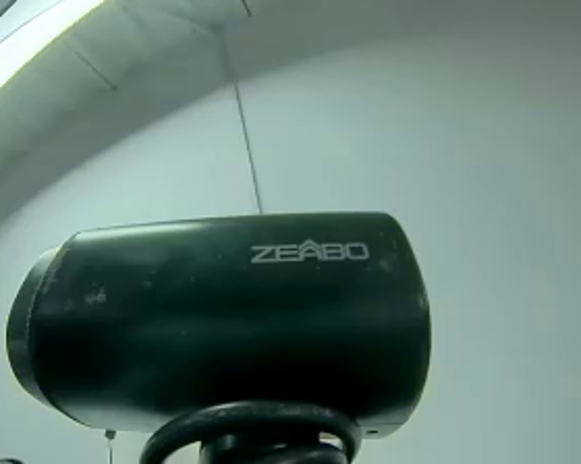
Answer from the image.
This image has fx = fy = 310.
Q1. How far does point 140,42 lie from the point of view of this shot?
(a) 1.285 meters (b) 0.589 meters
A1. a

Q2. How far does point 237,346 lie from the point of view of this shot?
(a) 0.079 meters (b) 0.040 meters
A2. a

Q3. How far does the hair dryer @ 223,320 lie from the point of view of this shot?
(a) 0.080 meters (b) 0.146 meters
A3. a

